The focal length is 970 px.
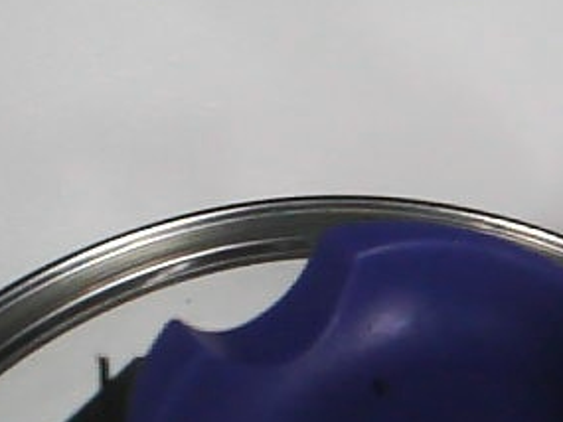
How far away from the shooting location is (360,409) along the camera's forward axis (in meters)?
0.101

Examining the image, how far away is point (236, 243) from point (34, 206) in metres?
0.216

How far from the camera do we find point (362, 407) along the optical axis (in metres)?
0.101

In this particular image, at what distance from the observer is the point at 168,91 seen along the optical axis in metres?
0.364

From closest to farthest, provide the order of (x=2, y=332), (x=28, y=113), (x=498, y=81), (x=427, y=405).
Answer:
(x=427, y=405) → (x=2, y=332) → (x=28, y=113) → (x=498, y=81)

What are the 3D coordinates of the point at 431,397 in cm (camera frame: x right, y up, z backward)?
(1.6, -2.0, -10.2)

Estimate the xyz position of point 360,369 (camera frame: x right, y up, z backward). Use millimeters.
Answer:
(8, -17, -103)

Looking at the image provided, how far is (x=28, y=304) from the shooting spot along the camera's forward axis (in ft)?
0.553

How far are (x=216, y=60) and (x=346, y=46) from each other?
5.0cm

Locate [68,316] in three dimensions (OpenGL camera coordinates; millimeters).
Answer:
(-35, -17, -171)

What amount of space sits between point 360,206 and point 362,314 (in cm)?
8.4

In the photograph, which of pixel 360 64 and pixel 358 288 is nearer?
pixel 358 288

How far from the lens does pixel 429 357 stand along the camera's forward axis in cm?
10.4

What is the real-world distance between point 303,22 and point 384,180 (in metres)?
0.088

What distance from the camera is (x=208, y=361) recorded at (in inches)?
3.96

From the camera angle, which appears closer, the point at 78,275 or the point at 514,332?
the point at 514,332

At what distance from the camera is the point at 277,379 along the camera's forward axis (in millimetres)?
101

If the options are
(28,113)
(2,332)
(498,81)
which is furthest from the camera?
(498,81)

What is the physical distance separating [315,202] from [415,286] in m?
0.080

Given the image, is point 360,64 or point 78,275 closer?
point 78,275

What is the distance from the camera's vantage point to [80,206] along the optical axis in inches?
15.19

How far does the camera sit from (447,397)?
0.102m
